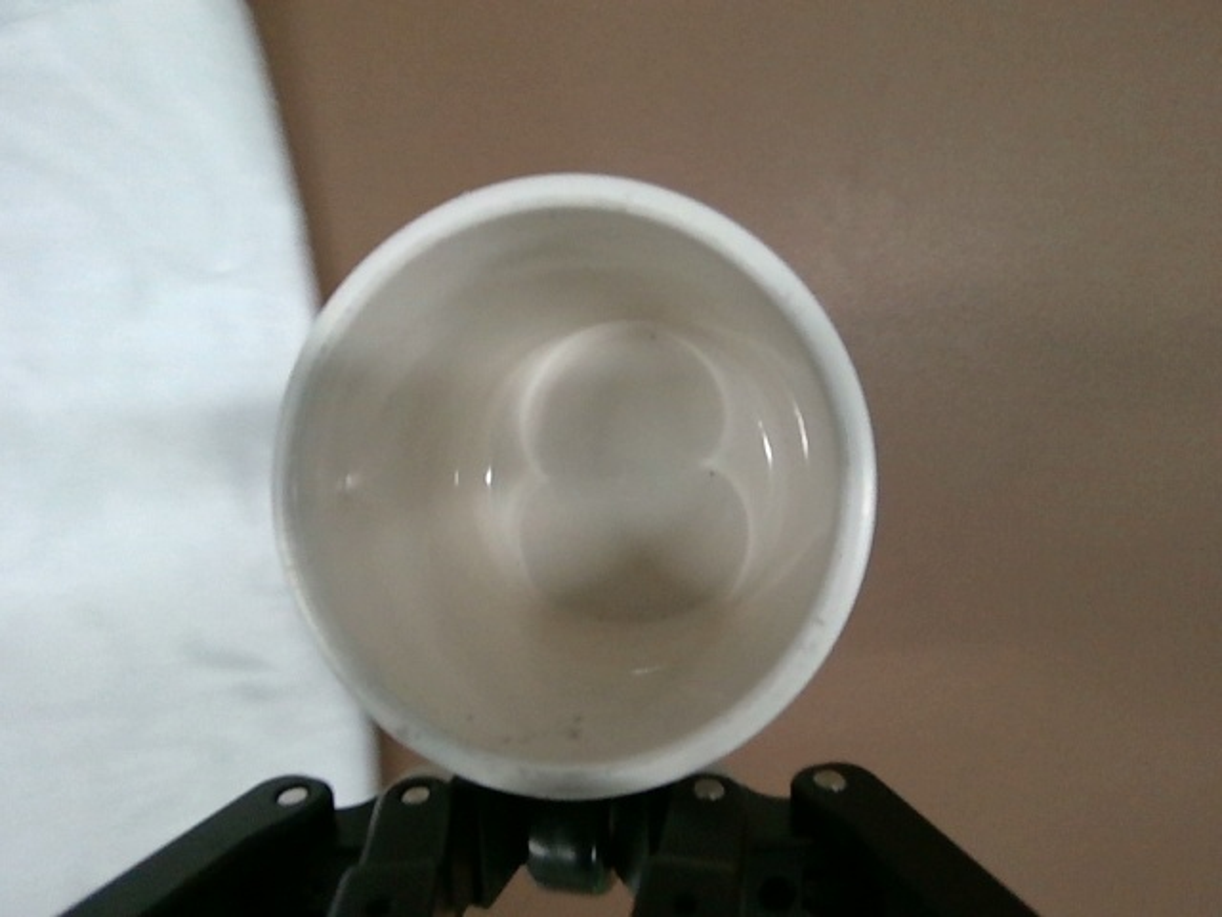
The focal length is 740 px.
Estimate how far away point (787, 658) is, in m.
0.113
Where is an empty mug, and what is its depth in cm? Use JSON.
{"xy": [573, 478], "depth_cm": 21.2}
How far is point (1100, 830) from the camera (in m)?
0.292
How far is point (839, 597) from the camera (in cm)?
11.3
